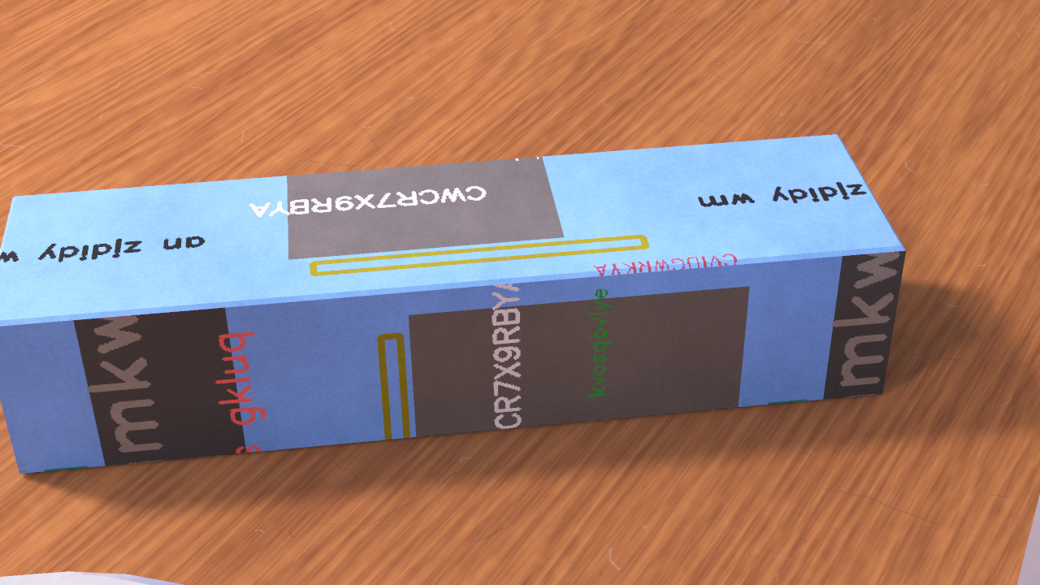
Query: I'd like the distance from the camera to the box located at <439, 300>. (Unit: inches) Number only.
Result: 12.2
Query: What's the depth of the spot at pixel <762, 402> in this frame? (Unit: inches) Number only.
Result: 13.2
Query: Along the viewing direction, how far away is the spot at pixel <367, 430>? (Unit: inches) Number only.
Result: 12.8
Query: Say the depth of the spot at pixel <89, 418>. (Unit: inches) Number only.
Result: 12.4
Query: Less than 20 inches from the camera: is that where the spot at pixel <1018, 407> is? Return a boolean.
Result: True
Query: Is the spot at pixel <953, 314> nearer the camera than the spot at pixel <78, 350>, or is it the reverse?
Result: spot at pixel <78, 350>
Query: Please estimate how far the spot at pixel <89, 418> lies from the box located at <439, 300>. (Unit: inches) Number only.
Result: 2.9
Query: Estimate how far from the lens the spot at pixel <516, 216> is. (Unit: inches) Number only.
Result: 12.9
